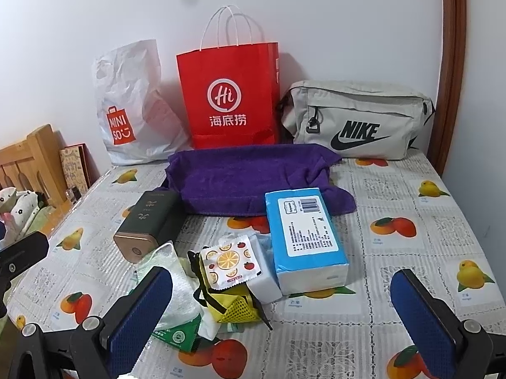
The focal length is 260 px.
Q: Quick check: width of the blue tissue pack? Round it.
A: A grasp on the blue tissue pack requires a jaw opening of about 9 cm.
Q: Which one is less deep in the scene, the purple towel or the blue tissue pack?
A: Between the blue tissue pack and the purple towel, the nearer to the camera turns out to be the blue tissue pack.
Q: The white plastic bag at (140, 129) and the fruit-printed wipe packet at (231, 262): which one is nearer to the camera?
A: Comparing how far the white plastic bag at (140, 129) and the fruit-printed wipe packet at (231, 262) are from the camera, the nearer is the fruit-printed wipe packet.
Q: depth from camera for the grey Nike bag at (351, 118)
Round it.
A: The camera sees the grey Nike bag at (351, 118) at a depth of 56 cm.
